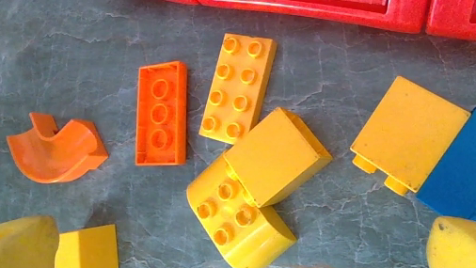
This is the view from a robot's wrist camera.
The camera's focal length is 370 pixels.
Scanning this image right to left, as in Arabic, would you reach the flat orange brick seen at (162, 112) before or after the centre?
A. after
B. before
=> A
Moving sideways at a steady speed, the flat orange brick seen at (162, 112) would exit the picture slowest by heading which way, right or left?
A. right
B. left
=> A
